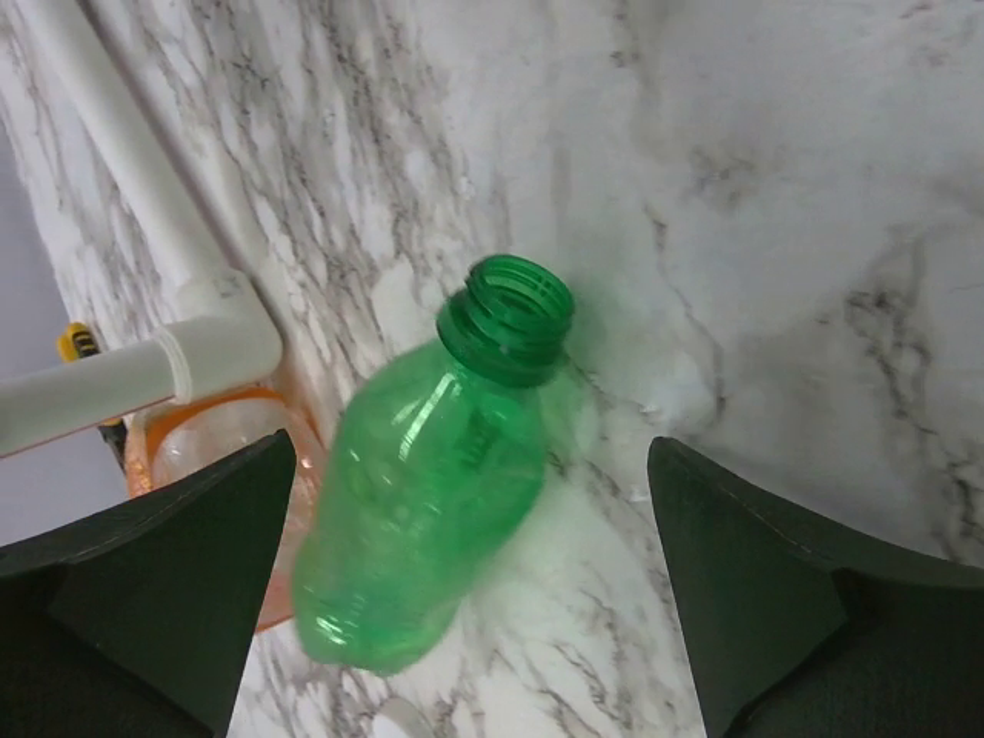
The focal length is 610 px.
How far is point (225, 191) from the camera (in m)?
0.27
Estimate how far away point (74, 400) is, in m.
0.21
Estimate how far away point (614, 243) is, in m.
0.15
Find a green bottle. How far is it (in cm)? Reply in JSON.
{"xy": [435, 472], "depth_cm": 15.4}
